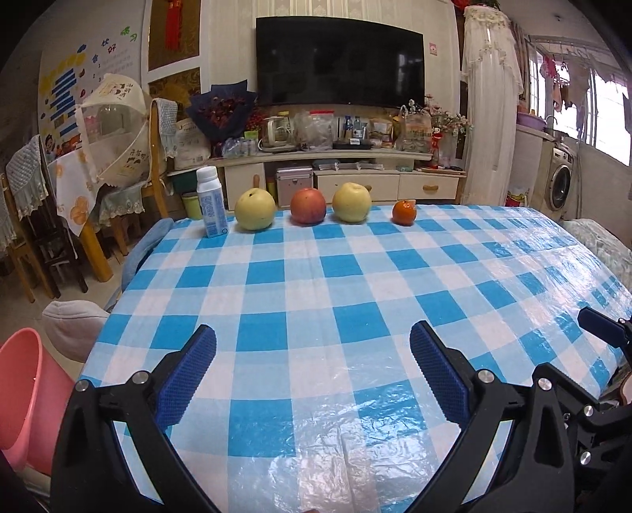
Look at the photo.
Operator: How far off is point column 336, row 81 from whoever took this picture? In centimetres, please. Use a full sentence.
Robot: From the lens, point column 336, row 81 is about 131.2cm away.
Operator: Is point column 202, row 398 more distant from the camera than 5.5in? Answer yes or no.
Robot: Yes
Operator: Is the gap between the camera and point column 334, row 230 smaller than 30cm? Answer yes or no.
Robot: No
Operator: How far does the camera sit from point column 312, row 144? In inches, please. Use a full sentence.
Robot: From where the picture was taken, point column 312, row 144 is about 51.7in away.
